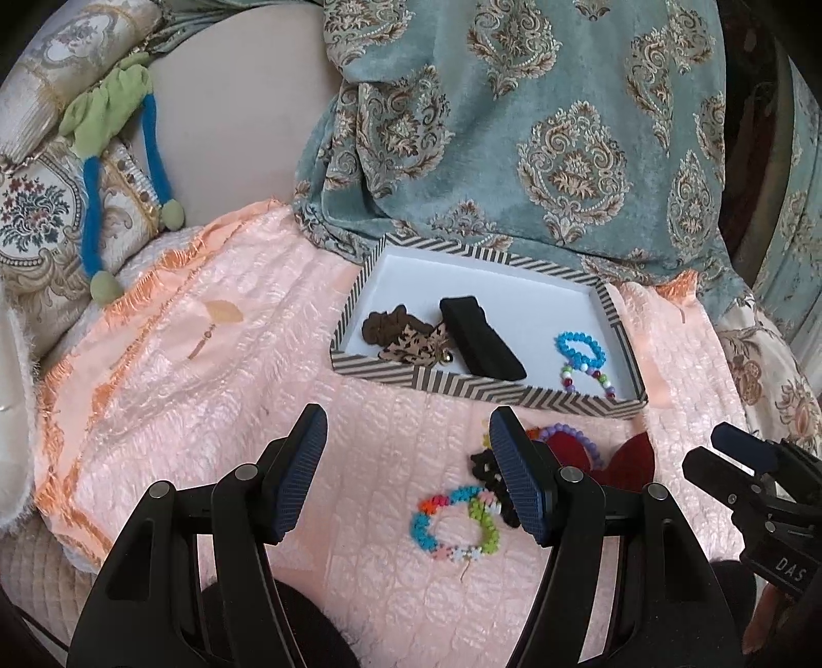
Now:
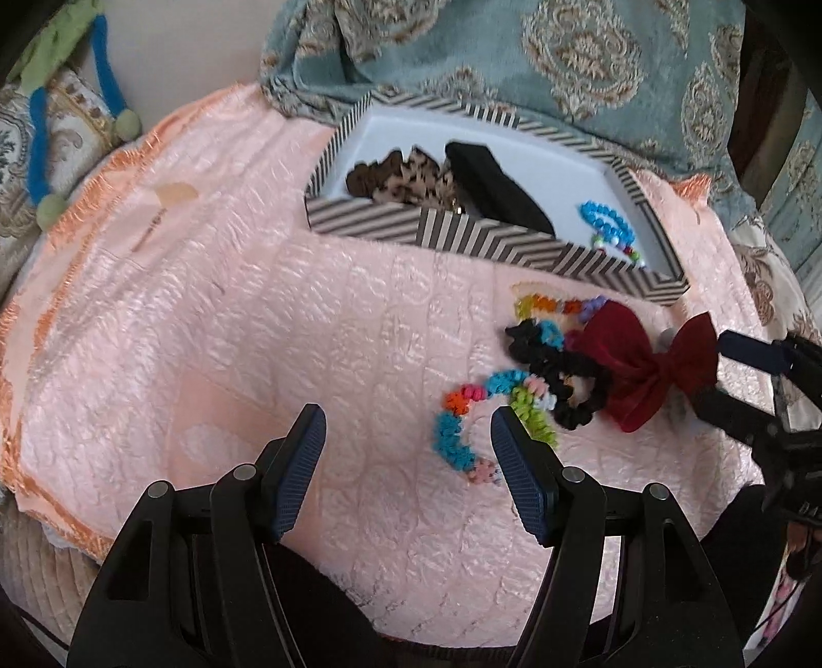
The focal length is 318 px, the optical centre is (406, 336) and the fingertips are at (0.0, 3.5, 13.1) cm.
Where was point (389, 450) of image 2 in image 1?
[379, 534]
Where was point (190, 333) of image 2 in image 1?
[244, 440]
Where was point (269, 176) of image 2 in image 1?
[302, 317]
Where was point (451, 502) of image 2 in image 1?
[419, 570]
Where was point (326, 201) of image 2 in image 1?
[345, 355]
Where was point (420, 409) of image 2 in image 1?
[403, 509]
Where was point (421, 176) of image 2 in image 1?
[414, 341]
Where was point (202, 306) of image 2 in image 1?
[253, 422]
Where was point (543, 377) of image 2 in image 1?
[493, 491]
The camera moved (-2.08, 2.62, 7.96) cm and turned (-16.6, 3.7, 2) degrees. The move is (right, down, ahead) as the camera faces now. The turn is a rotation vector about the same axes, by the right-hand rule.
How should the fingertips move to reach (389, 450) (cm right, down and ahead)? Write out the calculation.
Match in image 1: (379, 534)
Lens distortion: too large to triangulate
Depth by eye ≈ 14.6 cm
Right of the camera ≈ -0.9 cm
Down from the camera ≈ 5.5 cm
From the fingertips = (right, down, depth) - fingertips = (-0.9, 5.5, 14.6) - (0.0, 3.5, 13.1) = (-0.9, 2.0, 1.5) cm
Between the fingers? no
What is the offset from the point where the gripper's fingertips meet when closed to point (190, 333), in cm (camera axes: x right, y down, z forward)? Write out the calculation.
Match in image 1: (244, 440)
Lens distortion: too large to triangulate
Depth by eye ≈ 15.6 cm
Right of the camera ≈ -12.8 cm
Down from the camera ≈ -0.2 cm
From the fingertips = (right, down, depth) - fingertips = (-12.8, -0.2, 15.6) - (0.0, 3.5, 13.1) = (-12.8, -3.7, 2.5) cm
Between the fingers? no
